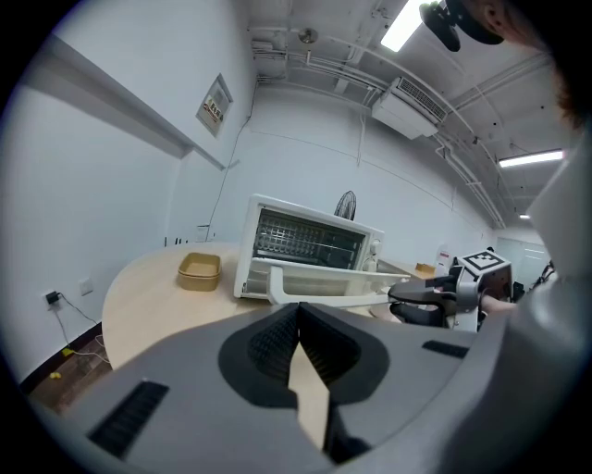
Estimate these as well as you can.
Prompt: The spot at pixel (x=317, y=356) and the spot at pixel (x=407, y=293): which is further from the camera?
Response: spot at pixel (x=407, y=293)

Prompt: Report the depth value at the spot at pixel (x=260, y=233). [m] Leave out the unit.
Response: 0.330

Prompt: What's the as-the-crow-flies distance from the spot at pixel (x=228, y=176) to the spot at pixel (x=369, y=243)? [m] Leave out the unit.
Response: 1.862

Prompt: Distance between the spot at pixel (x=317, y=356) and the spot at pixel (x=418, y=167) please
[m] Leave out the unit.
Response: 3.142

